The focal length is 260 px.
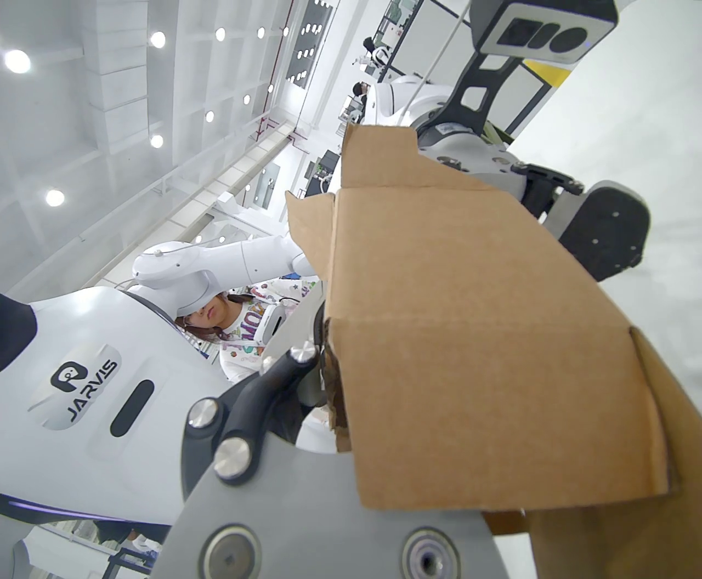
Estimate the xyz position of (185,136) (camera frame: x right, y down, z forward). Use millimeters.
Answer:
(-3028, -2630, 4844)

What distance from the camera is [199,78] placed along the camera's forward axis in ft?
14.473

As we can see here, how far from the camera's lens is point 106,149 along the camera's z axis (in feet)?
12.191

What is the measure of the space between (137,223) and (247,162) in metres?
2.784

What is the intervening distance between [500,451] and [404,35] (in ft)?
5.524

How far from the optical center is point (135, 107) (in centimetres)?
378.5

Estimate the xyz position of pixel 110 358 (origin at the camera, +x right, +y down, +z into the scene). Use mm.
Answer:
(-282, 102, 299)

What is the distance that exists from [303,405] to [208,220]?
6405 mm

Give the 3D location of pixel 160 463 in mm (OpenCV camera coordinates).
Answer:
(-232, 241, 311)

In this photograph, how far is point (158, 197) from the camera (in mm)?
4848

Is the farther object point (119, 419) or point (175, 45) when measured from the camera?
point (175, 45)

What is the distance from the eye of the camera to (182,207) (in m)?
5.407

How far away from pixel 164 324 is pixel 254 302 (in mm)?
610

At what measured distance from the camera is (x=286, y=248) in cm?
54.9

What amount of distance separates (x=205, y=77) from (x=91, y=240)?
344.1 cm

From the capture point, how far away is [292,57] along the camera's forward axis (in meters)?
5.883

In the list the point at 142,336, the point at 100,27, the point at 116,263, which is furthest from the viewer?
the point at 116,263

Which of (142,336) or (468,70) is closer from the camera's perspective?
(468,70)

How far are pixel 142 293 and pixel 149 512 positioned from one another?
31.9cm

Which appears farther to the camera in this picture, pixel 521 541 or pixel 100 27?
pixel 100 27

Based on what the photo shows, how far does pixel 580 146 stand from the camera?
31.9 centimetres

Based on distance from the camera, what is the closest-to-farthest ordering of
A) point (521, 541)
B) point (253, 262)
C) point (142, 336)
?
1. point (521, 541)
2. point (142, 336)
3. point (253, 262)

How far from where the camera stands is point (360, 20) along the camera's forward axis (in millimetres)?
4793
